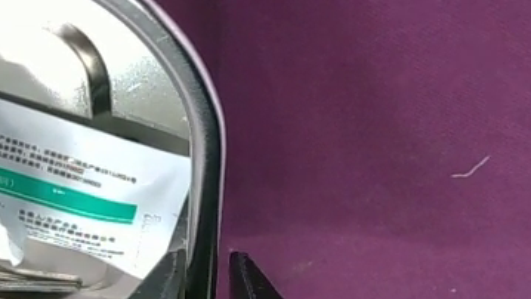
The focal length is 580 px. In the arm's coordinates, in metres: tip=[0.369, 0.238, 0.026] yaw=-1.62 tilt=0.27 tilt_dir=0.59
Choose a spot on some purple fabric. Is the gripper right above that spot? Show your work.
Purple fabric: pixel (445, 0)
Going straight down, the gripper lands at: (215, 233)
Gap right in the image ≈ 0.045 m
Gap up in the image ≈ 0.068 m
Image right, in the arm's axes = (cos(yaw), sin(yaw)) = (cos(-1.62), sin(-1.62)) = (-0.049, -0.999)
Image up, in the arm's axes = (-sin(yaw), cos(yaw)) = (0.999, -0.049)
Move = gap right × image right + gap up × image up = 0.045 × (-0.049, -0.999) + 0.068 × (0.999, -0.049) = (0.066, -0.048) m
Target = tip + move = (0.369, 0.238) + (0.066, -0.048) = (0.435, 0.190) m
Length of the move = √(0.066² + (-0.048)²) = 0.082 m
Lined up (within 0.02 m)? 0.082 ≥ 0.02, so no
